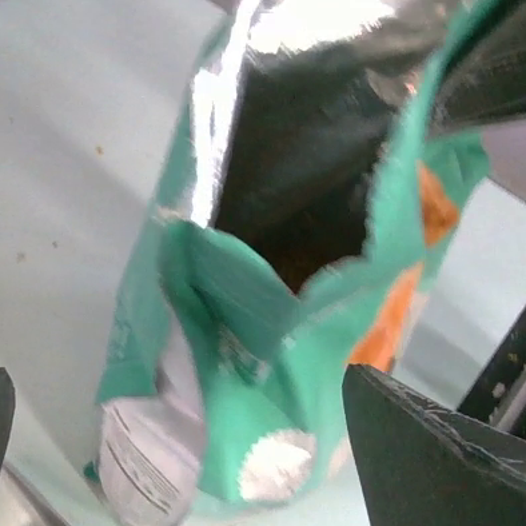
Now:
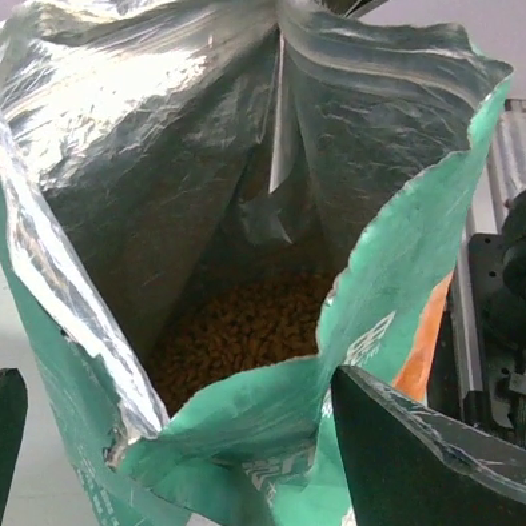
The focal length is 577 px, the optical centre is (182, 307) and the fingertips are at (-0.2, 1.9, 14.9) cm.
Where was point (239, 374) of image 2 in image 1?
[258, 255]
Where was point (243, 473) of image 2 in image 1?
[217, 331]
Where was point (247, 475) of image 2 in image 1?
[218, 336]
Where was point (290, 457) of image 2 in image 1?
[250, 352]
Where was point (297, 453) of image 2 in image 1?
[255, 354]
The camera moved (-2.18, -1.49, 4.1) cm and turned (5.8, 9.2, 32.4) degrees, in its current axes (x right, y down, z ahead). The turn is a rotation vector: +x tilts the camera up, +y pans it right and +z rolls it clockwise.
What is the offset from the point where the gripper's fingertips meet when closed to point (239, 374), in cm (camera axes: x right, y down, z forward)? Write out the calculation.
Match in image 1: (258, 255)
Lens distortion: small
Without the rotation = (258, 255) rotated by (-5.8, -9.2, -32.4) degrees = (146, 304)
Disparity in x = 146 - 239 = -93 px
Pixels from centre = 146 - 182 = -36 px
Depth = (focal length * move right - pixels from centre * move ahead) / disparity = (577 * (-2.18) - (-36) * 4.1) / (-93) = (-1257.86 - (-147.6)) / (-93) = -1110.26 / (-93) = 11.9 cm
Right of the camera = (x - centre x) * depth / focal length = (239 - 182) * 11.9 / 577 = 1.2 cm
Down from the camera = (y - centre y) * depth / focal length = (374 - 307) * 11.9 / 577 = 1.4 cm
From the fingertips = (right, down, depth) - fingertips = (1.2, 1.4, 11.9) - (-0.2, 1.9, 14.9) = (1.4, -0.5, -3.0) cm
Would closing now pinch that exact spot? no
